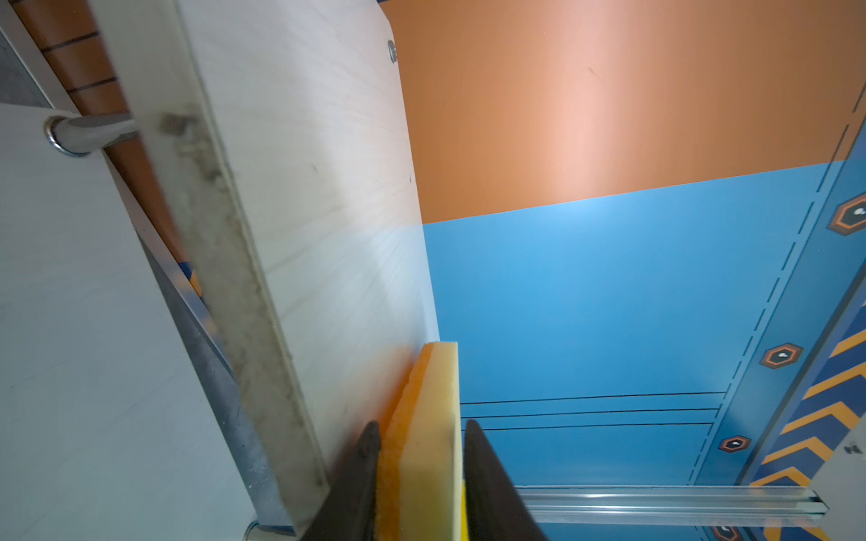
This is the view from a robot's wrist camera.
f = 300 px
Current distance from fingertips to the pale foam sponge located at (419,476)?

Approximately 2.1 cm.

